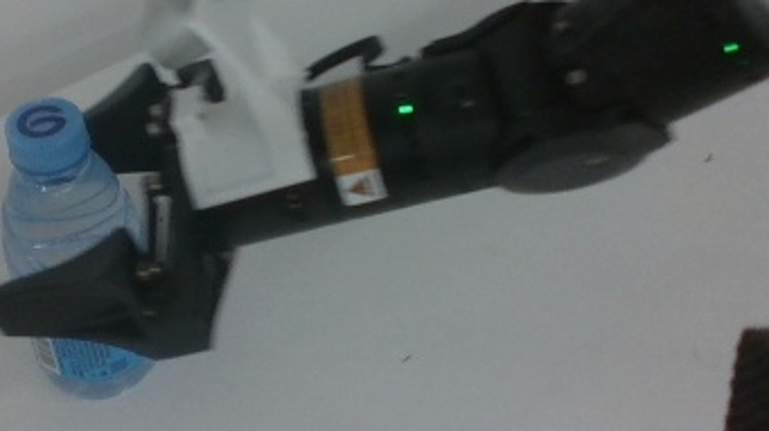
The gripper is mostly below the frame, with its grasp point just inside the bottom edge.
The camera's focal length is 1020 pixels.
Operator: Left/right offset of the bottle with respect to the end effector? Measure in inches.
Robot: 3.5 left
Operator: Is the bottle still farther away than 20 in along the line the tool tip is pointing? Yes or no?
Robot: no
